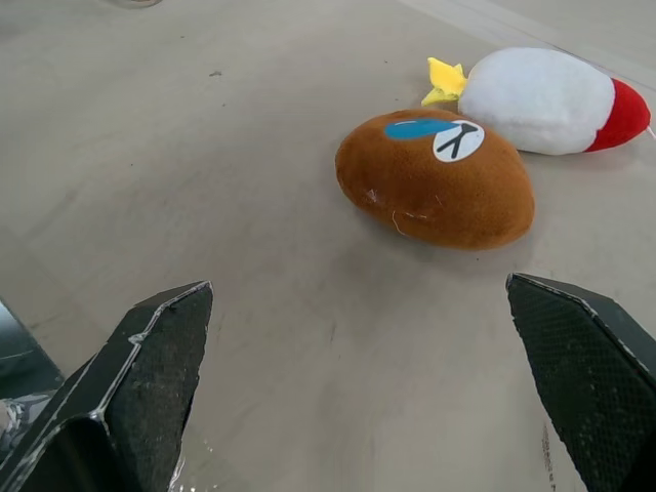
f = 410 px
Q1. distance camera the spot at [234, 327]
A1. It's 0.184 m away.

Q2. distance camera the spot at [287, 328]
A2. It's 0.184 m away.

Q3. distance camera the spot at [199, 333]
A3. It's 0.093 m away.

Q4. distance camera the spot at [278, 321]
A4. It's 0.186 m away.

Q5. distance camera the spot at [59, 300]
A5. It's 0.191 m away.

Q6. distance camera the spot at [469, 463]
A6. It's 0.153 m away.

